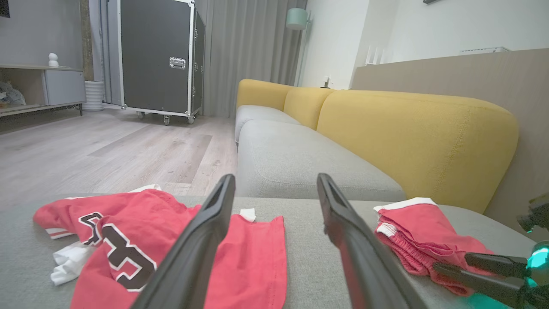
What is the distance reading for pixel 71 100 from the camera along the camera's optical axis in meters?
2.001

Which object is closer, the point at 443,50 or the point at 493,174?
the point at 493,174

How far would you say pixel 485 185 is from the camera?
711 millimetres

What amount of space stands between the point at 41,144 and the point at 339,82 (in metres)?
2.411

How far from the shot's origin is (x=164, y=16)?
200.2cm

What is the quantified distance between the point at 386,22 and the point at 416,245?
2.065 metres

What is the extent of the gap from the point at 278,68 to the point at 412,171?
3.101m

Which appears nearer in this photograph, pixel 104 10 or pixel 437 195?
pixel 437 195

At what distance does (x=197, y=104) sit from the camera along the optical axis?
9.159 ft

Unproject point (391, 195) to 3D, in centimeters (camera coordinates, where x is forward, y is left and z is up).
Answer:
(73.1, -40.7, -10.9)

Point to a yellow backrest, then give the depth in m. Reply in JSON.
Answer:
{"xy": [411, 133], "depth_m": 0.799}

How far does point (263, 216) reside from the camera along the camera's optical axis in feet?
1.218

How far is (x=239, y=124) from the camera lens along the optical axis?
1.824 m

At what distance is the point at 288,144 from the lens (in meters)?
0.938

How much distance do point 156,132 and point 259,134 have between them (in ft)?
4.861

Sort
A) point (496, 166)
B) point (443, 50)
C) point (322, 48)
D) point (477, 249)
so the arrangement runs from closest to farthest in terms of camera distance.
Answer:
point (477, 249)
point (496, 166)
point (443, 50)
point (322, 48)

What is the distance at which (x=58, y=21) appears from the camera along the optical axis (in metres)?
2.077

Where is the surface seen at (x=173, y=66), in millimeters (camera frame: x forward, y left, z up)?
(2173, 1075, 1032)
